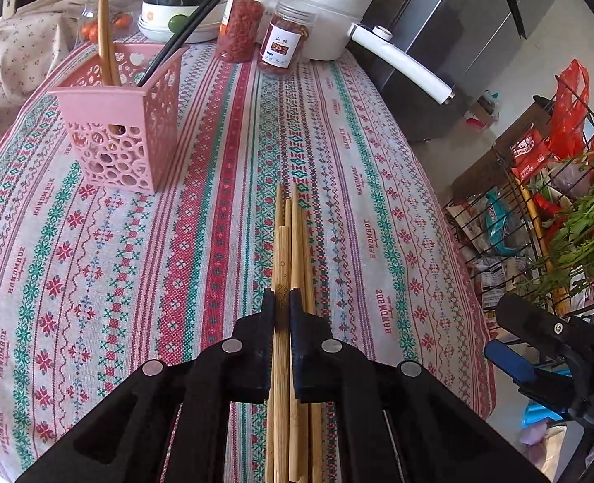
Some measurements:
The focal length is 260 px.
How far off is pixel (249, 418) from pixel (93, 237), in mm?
169 mm
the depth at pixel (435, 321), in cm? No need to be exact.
21 cm
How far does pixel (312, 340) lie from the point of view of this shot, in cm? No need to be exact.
9 cm
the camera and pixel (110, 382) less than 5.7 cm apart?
No
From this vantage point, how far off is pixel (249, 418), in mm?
132 mm
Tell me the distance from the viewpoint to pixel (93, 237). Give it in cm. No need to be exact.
15 cm
